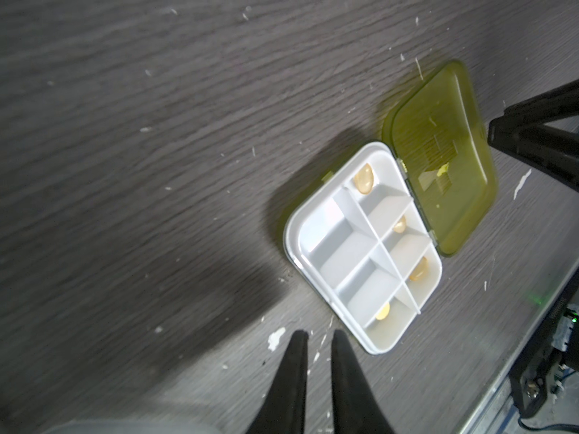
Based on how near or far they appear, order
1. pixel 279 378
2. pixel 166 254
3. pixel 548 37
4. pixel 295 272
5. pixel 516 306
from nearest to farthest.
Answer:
pixel 279 378 → pixel 166 254 → pixel 295 272 → pixel 548 37 → pixel 516 306

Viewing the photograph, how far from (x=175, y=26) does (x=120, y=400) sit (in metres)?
0.122

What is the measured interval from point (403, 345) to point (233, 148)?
0.154m

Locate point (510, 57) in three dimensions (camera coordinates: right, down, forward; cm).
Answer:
(16.2, -11.0, 15.8)

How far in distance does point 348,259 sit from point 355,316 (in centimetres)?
2.8

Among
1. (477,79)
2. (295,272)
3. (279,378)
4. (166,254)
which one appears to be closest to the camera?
(279,378)

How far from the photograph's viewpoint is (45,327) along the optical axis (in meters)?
0.083

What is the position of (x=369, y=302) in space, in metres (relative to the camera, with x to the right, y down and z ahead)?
(0.040, 0.039, 0.117)

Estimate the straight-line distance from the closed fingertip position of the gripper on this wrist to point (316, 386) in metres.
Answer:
0.051

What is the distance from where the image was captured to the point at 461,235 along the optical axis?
163 mm

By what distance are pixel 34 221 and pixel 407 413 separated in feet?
0.731

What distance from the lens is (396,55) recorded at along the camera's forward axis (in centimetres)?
11.8

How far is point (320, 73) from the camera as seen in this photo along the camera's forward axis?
0.104 m

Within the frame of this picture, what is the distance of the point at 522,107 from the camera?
0.108 m

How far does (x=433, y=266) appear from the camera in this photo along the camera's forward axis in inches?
5.26

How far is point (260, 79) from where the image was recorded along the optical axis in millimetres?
95

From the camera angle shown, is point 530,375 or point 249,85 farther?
point 530,375

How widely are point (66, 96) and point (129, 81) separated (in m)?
0.016

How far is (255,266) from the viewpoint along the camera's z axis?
0.351ft

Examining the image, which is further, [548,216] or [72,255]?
[548,216]

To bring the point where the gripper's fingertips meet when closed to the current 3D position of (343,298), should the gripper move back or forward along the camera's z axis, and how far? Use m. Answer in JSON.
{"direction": "forward", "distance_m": 0.021}

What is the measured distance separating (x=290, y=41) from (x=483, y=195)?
0.169 m

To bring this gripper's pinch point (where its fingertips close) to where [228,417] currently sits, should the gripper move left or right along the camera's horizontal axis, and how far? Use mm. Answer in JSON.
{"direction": "left", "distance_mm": 36}

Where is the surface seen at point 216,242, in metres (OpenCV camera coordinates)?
(-0.028, 0.009, 0.099)

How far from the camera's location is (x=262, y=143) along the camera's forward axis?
100 millimetres

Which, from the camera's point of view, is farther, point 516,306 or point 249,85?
point 516,306

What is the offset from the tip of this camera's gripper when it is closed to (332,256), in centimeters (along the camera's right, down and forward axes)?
(1.1, -3.0, 1.7)
